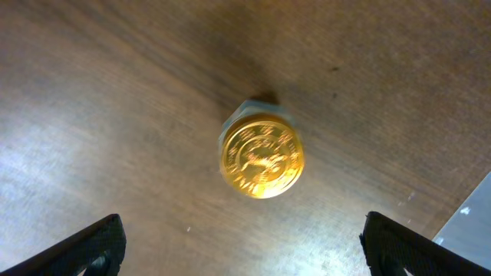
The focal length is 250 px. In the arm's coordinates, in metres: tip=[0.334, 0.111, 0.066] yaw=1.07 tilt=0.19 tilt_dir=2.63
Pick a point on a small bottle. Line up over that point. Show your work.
Small bottle: at (259, 144)
Spot straight below the gripper: (245, 197)
Gap right in the image ≈ 0.006 m
Gap up in the image ≈ 0.027 m
Image right, in the arm's axes = (cos(yaw), sin(yaw)) = (cos(1.07), sin(1.07)) = (0.480, 0.877)
Image up, in the arm's axes = (-sin(yaw), cos(yaw)) = (-0.877, 0.480)
Move = gap right × image right + gap up × image up = 0.006 × (0.480, 0.877) + 0.027 × (-0.877, 0.480) = (-0.021, 0.018) m
Target = tip + move = (0.334, 0.111) + (-0.021, 0.018) = (0.313, 0.129) m
Length of the move = √((-0.021)² + 0.018²) = 0.028 m
Lined up before moving (within 0.02 m)? 0.028 ≥ 0.02, so no
